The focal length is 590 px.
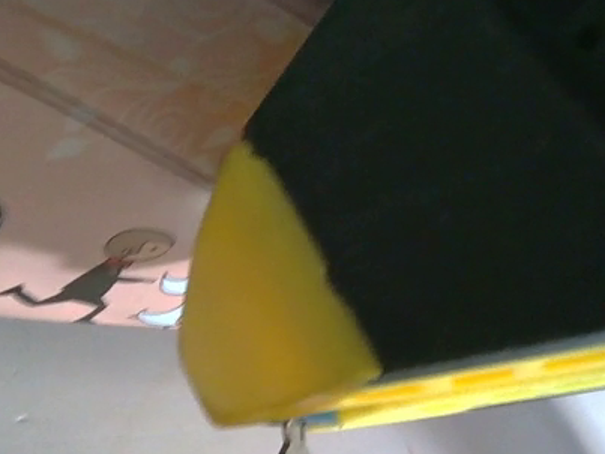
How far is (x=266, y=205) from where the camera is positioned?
0.232 feet

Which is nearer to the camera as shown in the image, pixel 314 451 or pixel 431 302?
pixel 431 302

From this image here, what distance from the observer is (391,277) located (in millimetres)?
61

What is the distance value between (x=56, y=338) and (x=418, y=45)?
121 mm

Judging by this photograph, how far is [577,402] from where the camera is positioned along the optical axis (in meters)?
0.36

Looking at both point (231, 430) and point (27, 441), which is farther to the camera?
point (231, 430)

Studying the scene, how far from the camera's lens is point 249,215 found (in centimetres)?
7.2

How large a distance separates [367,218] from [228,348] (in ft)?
0.08

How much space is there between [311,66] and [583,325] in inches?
1.58

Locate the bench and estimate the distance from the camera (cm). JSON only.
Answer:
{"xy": [8, 429], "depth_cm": 12.5}

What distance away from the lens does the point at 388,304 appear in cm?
6.1

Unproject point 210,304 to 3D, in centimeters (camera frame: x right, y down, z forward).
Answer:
(-1.2, 1.0, 7.5)

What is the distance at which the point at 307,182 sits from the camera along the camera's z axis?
68mm

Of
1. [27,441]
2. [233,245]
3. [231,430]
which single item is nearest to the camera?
[233,245]

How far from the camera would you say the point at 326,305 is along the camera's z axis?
0.212 feet

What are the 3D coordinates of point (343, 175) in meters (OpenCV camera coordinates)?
(0.004, -0.006, 0.065)

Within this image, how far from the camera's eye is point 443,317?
0.190 feet

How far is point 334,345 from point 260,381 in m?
0.01
